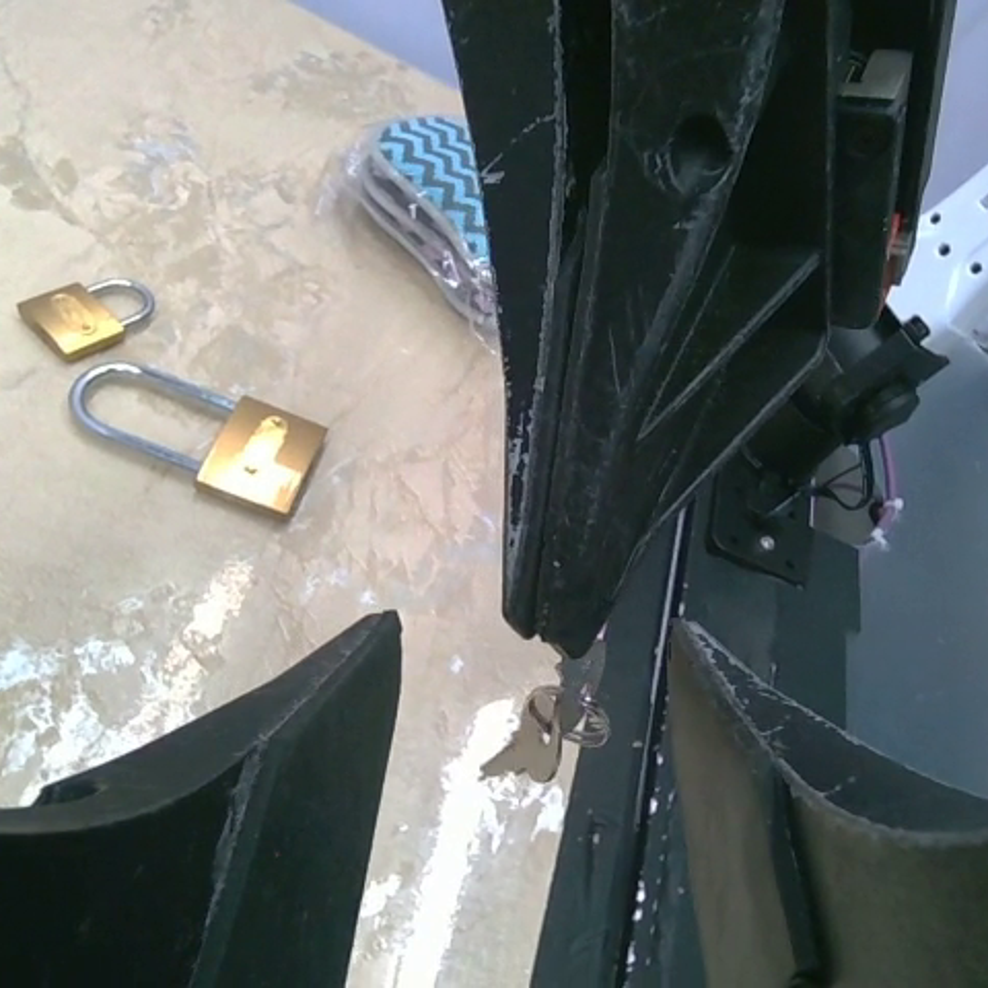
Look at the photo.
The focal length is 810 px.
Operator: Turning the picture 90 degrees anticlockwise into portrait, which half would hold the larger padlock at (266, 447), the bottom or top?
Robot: bottom
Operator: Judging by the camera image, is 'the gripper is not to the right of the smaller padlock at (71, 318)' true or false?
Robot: false
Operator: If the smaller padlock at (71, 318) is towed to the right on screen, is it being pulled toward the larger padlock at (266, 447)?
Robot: yes
